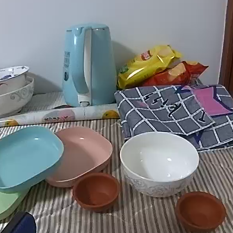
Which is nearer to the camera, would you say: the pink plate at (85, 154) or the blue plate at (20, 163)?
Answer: blue plate
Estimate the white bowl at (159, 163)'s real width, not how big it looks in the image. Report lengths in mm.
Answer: 117
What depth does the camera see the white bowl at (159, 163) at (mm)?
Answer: 410
